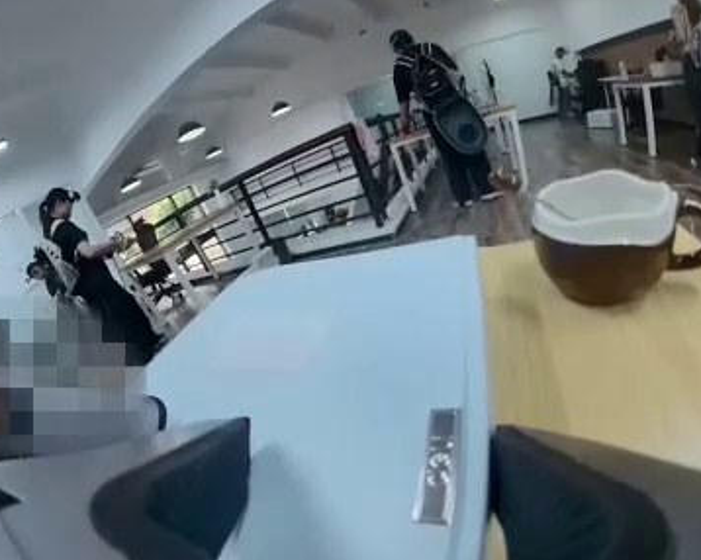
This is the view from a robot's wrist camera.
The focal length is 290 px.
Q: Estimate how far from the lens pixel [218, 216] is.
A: 2.59 meters
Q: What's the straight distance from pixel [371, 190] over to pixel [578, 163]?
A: 2.34 meters
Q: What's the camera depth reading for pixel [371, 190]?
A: 2.45 meters
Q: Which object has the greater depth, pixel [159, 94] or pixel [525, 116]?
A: pixel [525, 116]
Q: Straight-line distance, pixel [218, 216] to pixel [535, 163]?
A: 3.57 meters
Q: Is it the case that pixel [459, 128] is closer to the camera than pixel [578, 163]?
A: yes
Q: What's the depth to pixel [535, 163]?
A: 3.04 meters
